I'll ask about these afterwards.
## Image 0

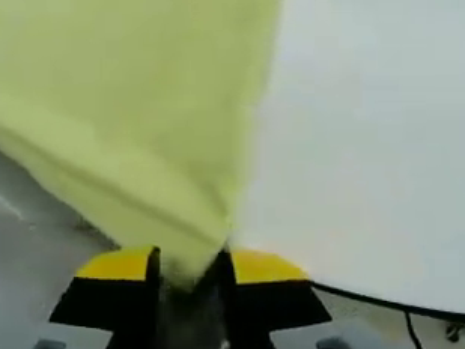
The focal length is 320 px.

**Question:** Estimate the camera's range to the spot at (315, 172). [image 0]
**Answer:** The camera is 112 millimetres from the spot at (315, 172).

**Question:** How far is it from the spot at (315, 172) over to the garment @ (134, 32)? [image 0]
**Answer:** Roughly 112 millimetres.

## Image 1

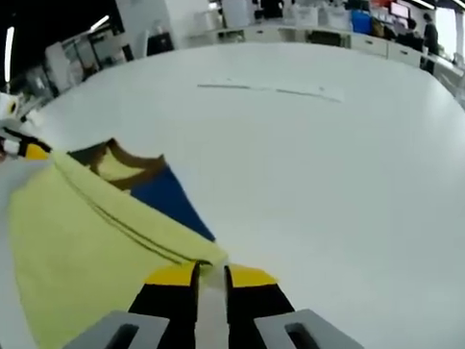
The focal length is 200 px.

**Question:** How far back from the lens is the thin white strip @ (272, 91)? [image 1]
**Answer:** About 340 millimetres.

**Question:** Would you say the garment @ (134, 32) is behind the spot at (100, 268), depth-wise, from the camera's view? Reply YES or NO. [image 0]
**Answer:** YES

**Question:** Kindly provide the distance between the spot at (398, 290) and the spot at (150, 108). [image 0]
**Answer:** About 128 millimetres apart.

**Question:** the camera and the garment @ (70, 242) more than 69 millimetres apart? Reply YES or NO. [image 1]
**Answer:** YES

